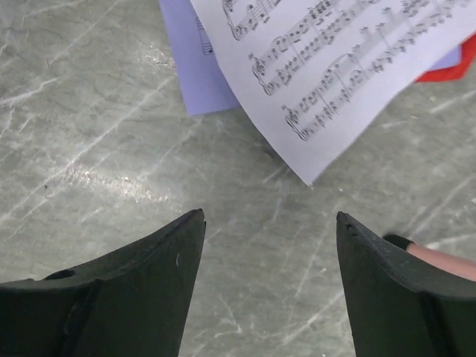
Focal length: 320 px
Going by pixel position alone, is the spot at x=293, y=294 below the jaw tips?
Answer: Yes.
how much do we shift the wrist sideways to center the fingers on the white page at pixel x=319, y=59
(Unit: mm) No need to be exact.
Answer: 30 millimeters right.
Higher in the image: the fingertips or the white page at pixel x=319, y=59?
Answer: The white page at pixel x=319, y=59.
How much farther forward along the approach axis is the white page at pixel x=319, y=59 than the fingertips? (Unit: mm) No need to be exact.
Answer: 125 millimeters.
